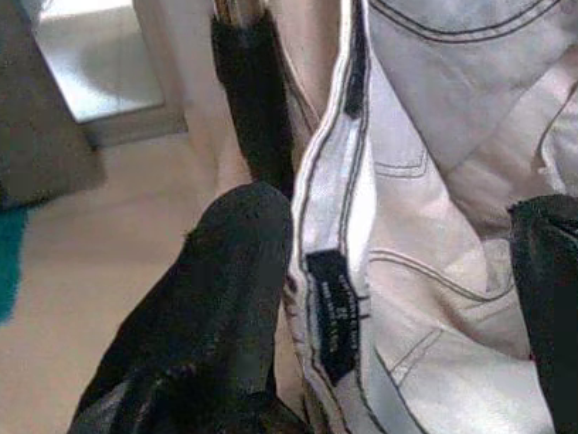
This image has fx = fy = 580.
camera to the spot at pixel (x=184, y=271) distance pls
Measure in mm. Close to 79 millimeters.
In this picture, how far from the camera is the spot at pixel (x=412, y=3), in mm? I'd estimate 306 millimeters.
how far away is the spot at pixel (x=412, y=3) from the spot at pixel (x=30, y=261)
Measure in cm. Around 105.2 centimeters.
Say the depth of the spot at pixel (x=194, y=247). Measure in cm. It's roughly 8.4 centimeters from the lens.
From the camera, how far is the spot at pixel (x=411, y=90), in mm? The depth is 341 millimeters.
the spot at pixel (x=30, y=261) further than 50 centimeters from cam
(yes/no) yes
